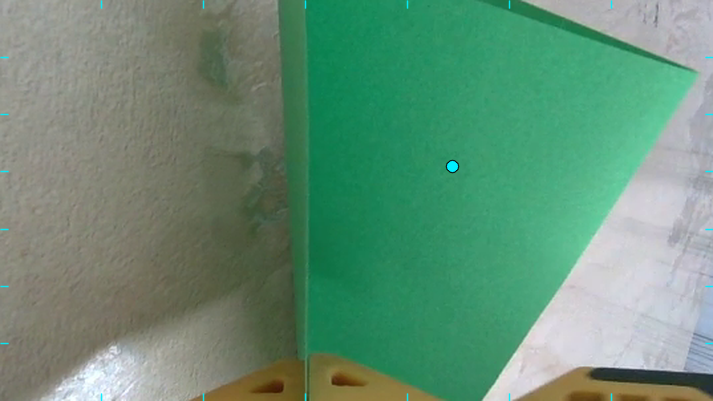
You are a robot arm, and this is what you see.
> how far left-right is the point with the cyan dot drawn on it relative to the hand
That's 1.1 in to the right.
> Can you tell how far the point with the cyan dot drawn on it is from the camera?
About 3.9 in.
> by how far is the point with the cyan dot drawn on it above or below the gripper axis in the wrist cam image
1.3 in up in the tool frame.
